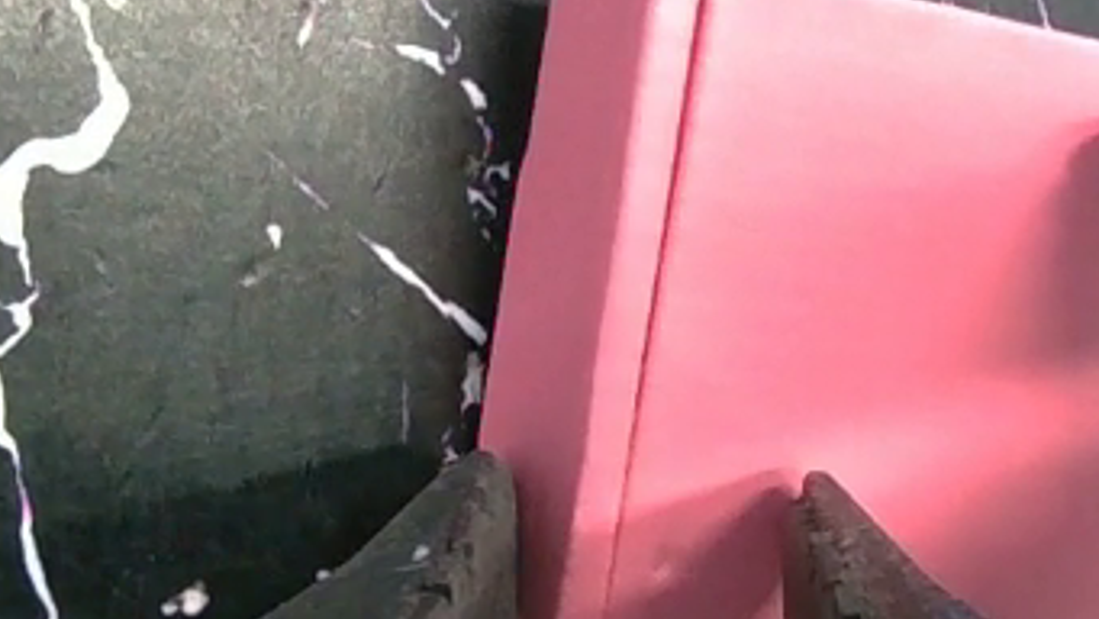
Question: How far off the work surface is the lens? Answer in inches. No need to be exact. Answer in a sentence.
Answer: The camera is 6 inches above the work surface.

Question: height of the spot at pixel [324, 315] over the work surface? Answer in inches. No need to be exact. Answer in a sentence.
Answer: The spot at pixel [324, 315] is 0 inches above the work surface.

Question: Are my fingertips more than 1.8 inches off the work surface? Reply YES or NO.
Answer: NO

